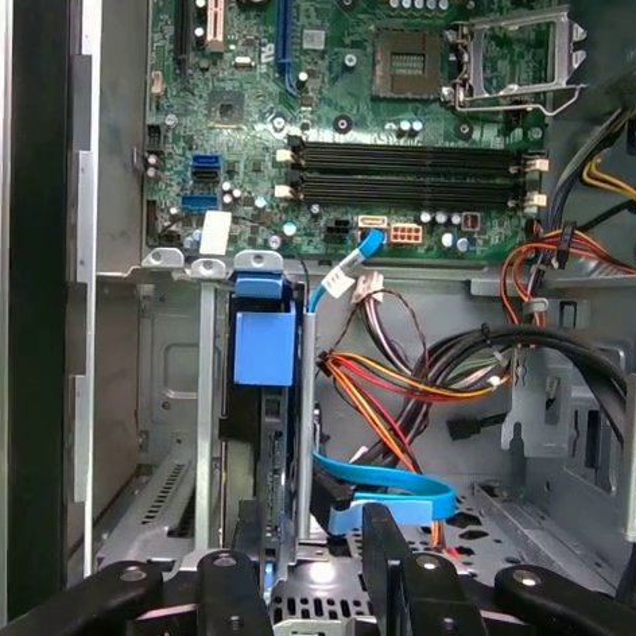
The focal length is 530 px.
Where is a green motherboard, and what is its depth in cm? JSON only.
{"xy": [295, 120], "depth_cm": 32.3}
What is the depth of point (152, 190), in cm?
32.4
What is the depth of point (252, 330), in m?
0.19
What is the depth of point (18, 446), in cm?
17.5
